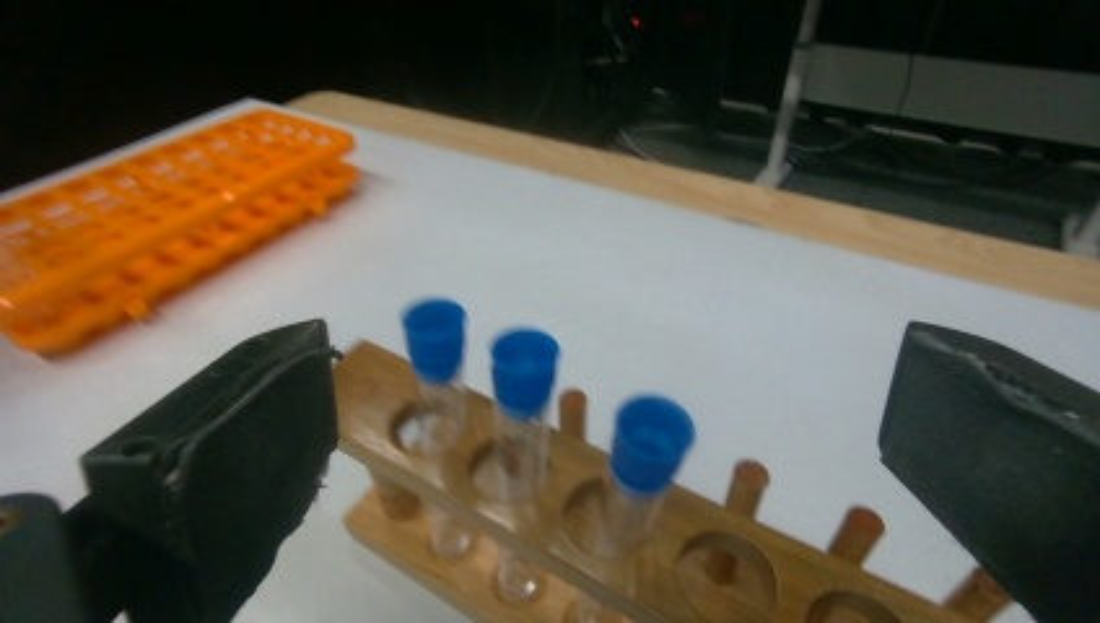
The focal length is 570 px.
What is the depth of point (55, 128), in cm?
100.2
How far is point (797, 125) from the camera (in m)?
1.954
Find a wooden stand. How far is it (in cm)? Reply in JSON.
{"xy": [719, 569], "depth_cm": 13.6}
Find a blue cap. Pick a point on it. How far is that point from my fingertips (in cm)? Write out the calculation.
Where the fingertips would meet: at (593, 343), depth ≈ 11.2 cm
Blue cap: at (655, 429), depth ≈ 11.9 cm
Forward = object depth − fingertip depth = 11.9 − 11.2 = 0.7 cm
Right of the fingertips ≈ 1.4 cm
Down from the fingertips ≈ 1.9 cm
Total distance = √(forward² + right² + down²) = √(0.7² + 1.4² + 1.9²) = 2.5 cm
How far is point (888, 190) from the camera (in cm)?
165.5
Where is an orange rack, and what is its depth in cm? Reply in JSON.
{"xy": [115, 237], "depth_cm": 33.2}
